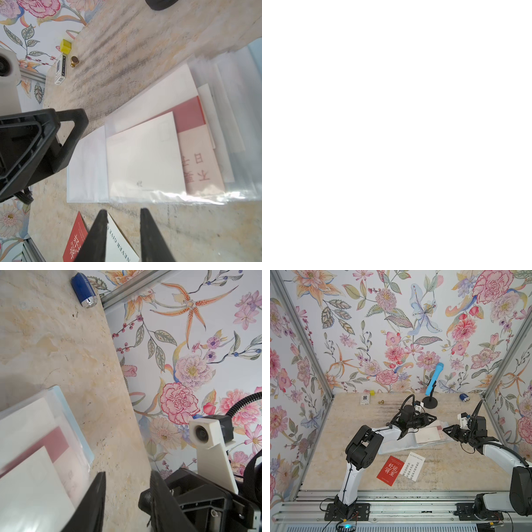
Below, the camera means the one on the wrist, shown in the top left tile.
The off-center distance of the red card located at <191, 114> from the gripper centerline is 74 millimetres right.
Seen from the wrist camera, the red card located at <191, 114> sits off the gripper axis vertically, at 29 millimetres up.
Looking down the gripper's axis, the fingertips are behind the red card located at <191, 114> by 97 millimetres.
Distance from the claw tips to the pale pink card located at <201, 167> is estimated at 100 millimetres.
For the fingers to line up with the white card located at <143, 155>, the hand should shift 28 millimetres right.
